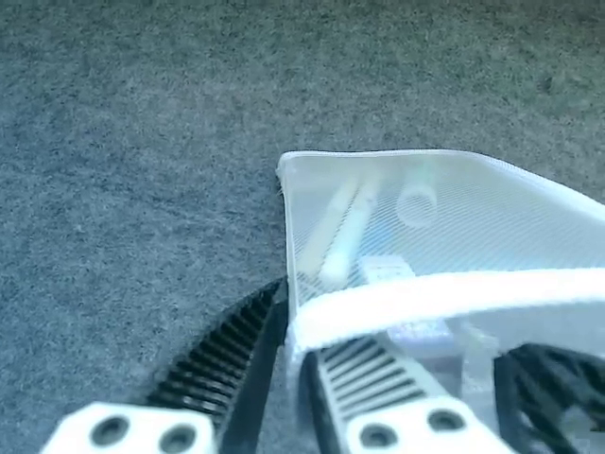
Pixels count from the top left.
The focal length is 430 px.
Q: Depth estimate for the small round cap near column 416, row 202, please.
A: 0.27m
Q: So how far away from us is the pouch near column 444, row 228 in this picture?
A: 0.26m
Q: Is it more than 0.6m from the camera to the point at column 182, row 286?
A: No
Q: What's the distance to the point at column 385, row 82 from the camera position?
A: 0.31m
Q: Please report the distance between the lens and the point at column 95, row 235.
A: 0.28m
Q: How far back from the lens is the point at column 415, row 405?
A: 0.08m
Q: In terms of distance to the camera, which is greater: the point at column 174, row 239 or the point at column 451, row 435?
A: The point at column 174, row 239
